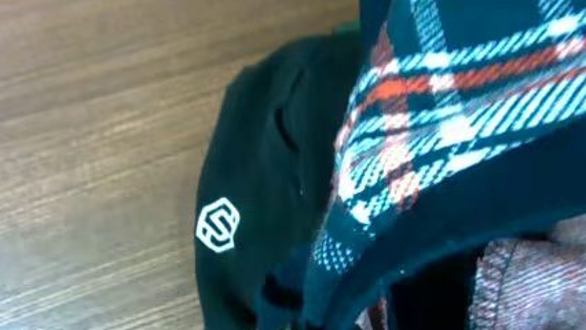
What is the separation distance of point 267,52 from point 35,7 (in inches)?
5.79

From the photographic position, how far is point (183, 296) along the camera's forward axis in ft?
0.680

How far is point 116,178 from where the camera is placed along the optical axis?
0.769ft

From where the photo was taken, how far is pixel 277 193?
17.0 cm

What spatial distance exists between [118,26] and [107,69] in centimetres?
3.1

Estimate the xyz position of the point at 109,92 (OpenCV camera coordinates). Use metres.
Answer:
(-0.101, -0.040, 0.256)

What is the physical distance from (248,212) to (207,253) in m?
0.029

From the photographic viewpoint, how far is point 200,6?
0.279 meters

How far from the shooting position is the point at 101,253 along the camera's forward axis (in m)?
0.218

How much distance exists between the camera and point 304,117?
0.502ft

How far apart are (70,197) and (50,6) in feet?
0.426

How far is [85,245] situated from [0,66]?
125 mm

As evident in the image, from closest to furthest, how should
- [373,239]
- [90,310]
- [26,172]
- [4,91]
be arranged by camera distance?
[373,239] → [90,310] → [26,172] → [4,91]

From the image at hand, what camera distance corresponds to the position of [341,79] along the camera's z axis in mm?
153

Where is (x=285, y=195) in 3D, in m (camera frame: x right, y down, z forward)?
(-0.002, 0.012, 0.167)

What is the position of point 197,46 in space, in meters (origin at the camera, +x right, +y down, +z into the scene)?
(-0.055, -0.069, 0.266)

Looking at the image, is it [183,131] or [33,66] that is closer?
[183,131]

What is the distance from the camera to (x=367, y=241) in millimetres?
86

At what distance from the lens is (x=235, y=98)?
18.5 cm

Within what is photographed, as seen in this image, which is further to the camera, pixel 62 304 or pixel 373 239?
pixel 62 304

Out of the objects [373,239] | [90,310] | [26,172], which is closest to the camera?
[373,239]

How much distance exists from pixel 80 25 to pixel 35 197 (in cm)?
10.9

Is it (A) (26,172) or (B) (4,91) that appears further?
(B) (4,91)
